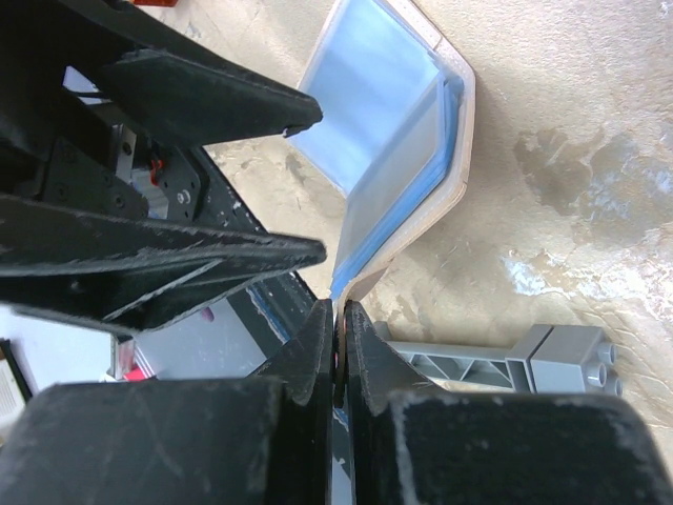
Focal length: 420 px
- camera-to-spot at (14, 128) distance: 123 millimeters
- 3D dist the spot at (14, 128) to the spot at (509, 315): 208 millimeters
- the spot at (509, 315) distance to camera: 202 millimeters
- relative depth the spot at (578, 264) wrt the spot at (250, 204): -160 millimeters
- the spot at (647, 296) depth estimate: 157 millimeters
